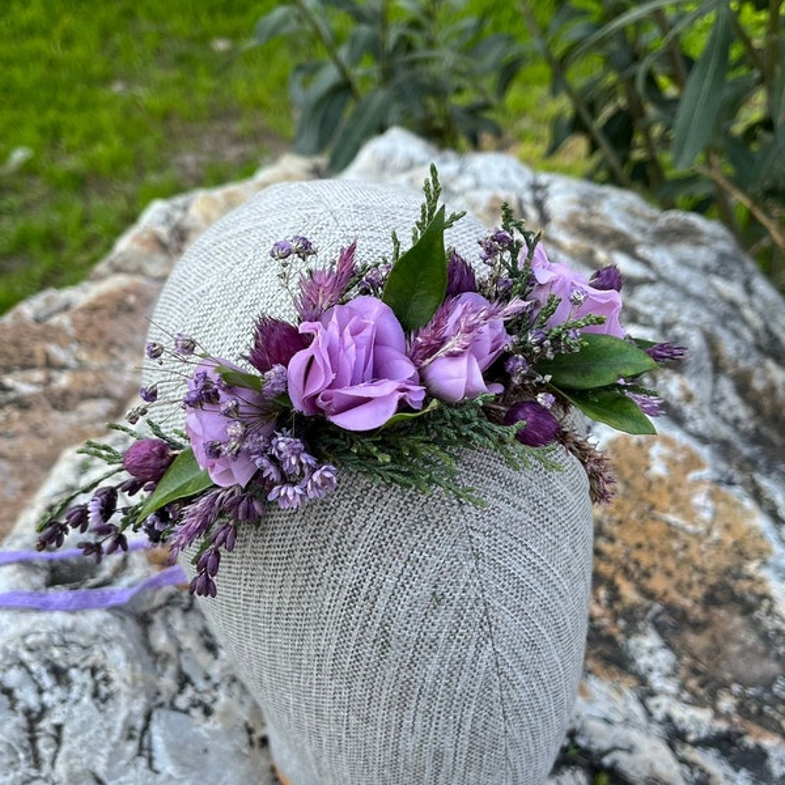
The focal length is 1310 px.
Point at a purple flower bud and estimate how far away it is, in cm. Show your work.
Location: (275, 343)
Edge pixels: (247, 360), (297, 330)
Apparent size = √((297 − 247)² + (360 − 330)²) = 58 px
Actual size ≈ 2.1 cm
Distance = focal length × actual size / apparent size = 1310 × 2.1 / 58 = 47.4 cm
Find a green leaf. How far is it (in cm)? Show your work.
Location: (419, 276)
Edge pixels: (403, 327), (442, 206)
Apparent size = √((442 − 403)² + (327 − 206)²) = 127 px
Actual size ≈ 4.7 cm
Distance = focal length × actual size / apparent size = 1310 × 4.7 / 127 = 48.5 cm
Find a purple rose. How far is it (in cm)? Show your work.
Location: (355, 366)
Edge pixels: (329, 419), (386, 305)
Apparent size = √((386 − 329)² + (419 − 305)²) = 127 px
Actual size ≈ 4.5 cm
Distance = focal length × actual size / apparent size = 1310 × 4.5 / 127 = 46.4 cm
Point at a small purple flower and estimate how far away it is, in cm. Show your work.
Location: (223, 429)
Edge pixels: (212, 359), (237, 484)
Apparent size = √((237 − 212)² + (484 − 359)²) = 127 px
Actual size ≈ 4.6 cm
Distance = focal length × actual size / apparent size = 1310 × 4.6 / 127 = 47.4 cm
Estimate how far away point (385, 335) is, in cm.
47.2
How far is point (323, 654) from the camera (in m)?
0.51
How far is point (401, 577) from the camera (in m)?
0.49
